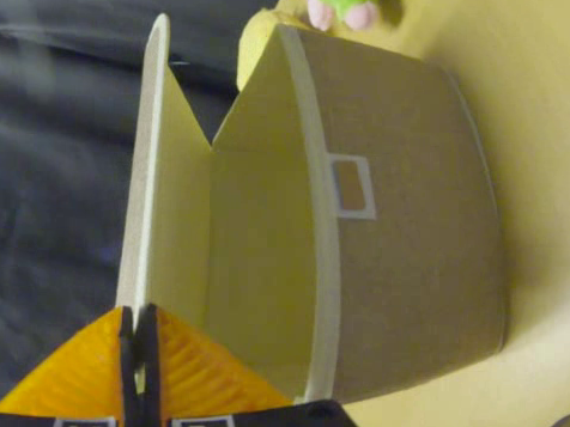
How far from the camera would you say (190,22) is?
83.4cm

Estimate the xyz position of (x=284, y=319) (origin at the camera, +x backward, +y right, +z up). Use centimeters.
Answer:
(-37.2, 0.6, -11.7)

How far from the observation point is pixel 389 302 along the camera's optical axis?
196mm

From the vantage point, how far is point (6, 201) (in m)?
0.719

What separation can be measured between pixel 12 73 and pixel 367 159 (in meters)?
0.986

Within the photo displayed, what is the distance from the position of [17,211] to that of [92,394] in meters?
0.838

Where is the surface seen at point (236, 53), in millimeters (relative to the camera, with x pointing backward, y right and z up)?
(-950, -106, 478)

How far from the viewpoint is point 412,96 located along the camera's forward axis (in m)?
0.267

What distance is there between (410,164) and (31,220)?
803mm

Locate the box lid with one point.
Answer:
(146, 172)

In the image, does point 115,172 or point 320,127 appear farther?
point 115,172

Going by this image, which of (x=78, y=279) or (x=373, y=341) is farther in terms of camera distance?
(x=78, y=279)

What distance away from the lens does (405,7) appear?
0.360 metres

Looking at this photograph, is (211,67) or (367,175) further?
(211,67)

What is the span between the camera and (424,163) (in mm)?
243

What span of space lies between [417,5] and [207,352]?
402 mm

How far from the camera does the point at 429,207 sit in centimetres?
23.1

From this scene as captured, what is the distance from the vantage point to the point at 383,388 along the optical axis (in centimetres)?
17.9
